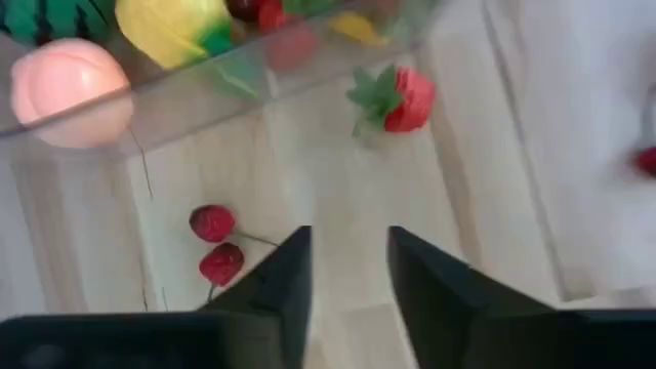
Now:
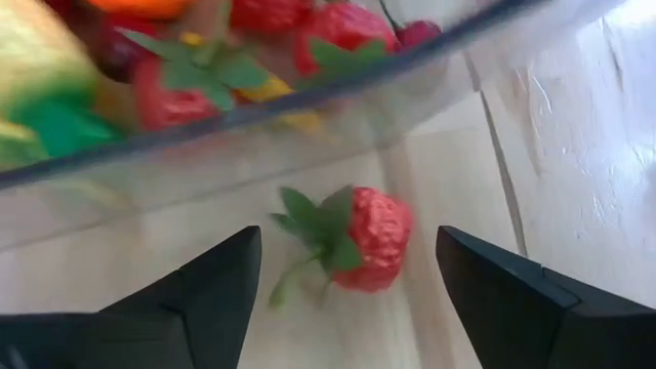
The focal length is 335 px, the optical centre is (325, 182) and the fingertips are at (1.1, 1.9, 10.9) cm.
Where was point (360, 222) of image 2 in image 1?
[401, 83]
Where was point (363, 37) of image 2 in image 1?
out of view
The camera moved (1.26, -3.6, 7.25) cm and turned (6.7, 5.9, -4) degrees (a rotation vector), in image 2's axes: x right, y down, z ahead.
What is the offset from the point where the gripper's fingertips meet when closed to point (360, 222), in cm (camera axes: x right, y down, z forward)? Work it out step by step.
Same point in image 1: (401, 83)
Lens distortion: small
Without the rotation = (401, 83) rotated by (-6.7, -5.9, 4) degrees = (369, 130)
Disparity in y = 130 - 222 = -92 px
Pixels from centre = 130 - 182 = -52 px
Depth = (focal length * move down - pixels from centre * move ahead) / disparity = (335 * (-3.6) - (-52) * 7.25) / (-92) = (-1206 - (-377)) / (-92) = -829 / (-92) = 9.0 cm
Right of the camera = (x - centre x) * depth / focal length = (360 - 325) * 9.0 / 335 = 0.9 cm
Down from the camera = (y - centre y) * depth / focal length = (222 - 182) * 9.0 / 335 = 1.1 cm
Offset = (right, down, depth) - fingertips = (0.9, 1.1, 9.0) - (1.1, 1.9, 10.9) = (-0.2, -0.8, -1.9) cm
Between the fingers? maybe
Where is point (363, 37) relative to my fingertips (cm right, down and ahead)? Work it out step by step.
Same point in image 1: out of view, so can't triangulate
Depth by eye ≈ 9.8 cm
Right of the camera = (x - centre x) * depth / focal length = (363 - 325) * 9.8 / 335 = 1.1 cm
Down from the camera = (y - centre y) * depth / focal length = (37 - 182) * 9.8 / 335 = -4.2 cm
Offset = (right, down, depth) - fingertips = (1.1, -4.2, 9.8) - (1.1, 1.9, 10.9) = (0.0, -6.1, -1.1) cm
Between the fingers? no
